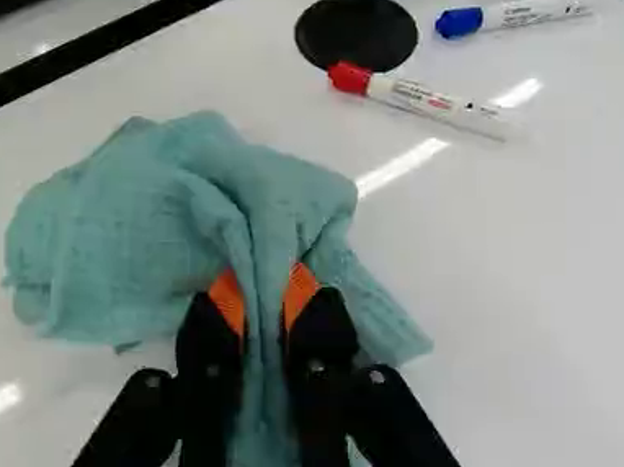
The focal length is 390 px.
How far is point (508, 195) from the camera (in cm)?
22.5
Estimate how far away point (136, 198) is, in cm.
18.5
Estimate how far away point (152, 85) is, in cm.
28.4
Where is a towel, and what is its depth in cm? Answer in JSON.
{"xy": [182, 217], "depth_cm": 18.1}
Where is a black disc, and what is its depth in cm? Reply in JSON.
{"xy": [365, 30], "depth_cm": 29.1}
